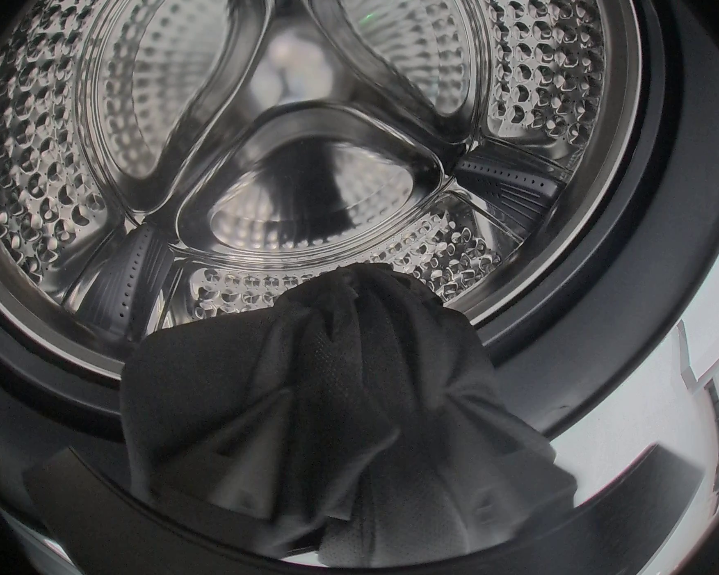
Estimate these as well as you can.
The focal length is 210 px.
point (493, 351) distance to camera (inches): 4.0
greater camera distance (point (336, 209), point (290, 195)): point (336, 209)
point (214, 182)/point (441, 215) closer to camera: point (214, 182)
camera depth of point (385, 138) (inches): 8.8
point (446, 231) observed depth (inches): 10.9
